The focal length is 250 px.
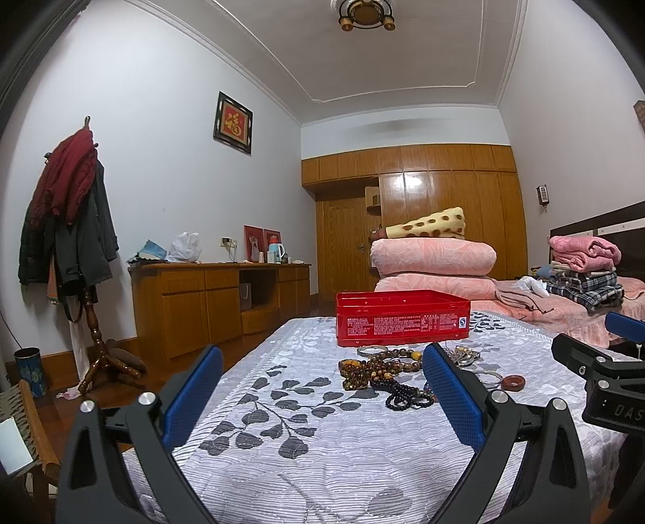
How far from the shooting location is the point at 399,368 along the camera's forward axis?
0.910ft

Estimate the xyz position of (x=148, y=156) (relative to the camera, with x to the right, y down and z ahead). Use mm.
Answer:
(-1414, -959, 1474)

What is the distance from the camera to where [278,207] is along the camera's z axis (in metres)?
3.348

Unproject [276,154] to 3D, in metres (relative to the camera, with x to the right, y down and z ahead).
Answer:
(-0.677, -1.740, 3.267)

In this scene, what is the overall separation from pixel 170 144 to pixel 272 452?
2.371m

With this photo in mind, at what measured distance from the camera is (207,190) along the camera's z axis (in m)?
2.139

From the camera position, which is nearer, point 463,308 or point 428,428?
point 428,428

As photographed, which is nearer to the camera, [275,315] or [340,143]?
[275,315]

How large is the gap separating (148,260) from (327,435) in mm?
1591

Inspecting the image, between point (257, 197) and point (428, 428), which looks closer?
point (428, 428)

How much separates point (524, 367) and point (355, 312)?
273 mm

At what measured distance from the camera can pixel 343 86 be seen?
9.557 ft

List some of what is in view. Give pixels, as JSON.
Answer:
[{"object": "black bead bracelet", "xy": [405, 396]}]

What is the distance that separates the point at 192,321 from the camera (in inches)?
58.89

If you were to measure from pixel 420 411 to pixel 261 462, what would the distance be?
5.53 inches

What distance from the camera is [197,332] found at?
152.6cm

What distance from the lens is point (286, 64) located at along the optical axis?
2359 mm

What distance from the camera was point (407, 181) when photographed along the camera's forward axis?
337.0 centimetres
